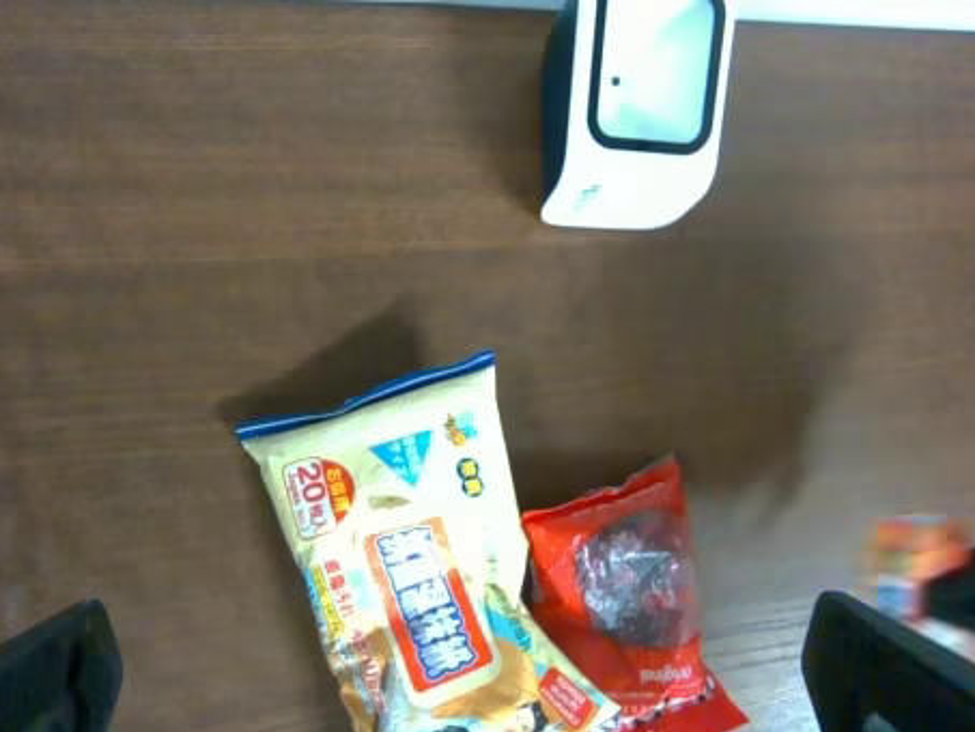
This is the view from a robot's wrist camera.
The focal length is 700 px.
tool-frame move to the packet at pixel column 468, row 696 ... 1 mm right / 212 mm down / 168 mm forward
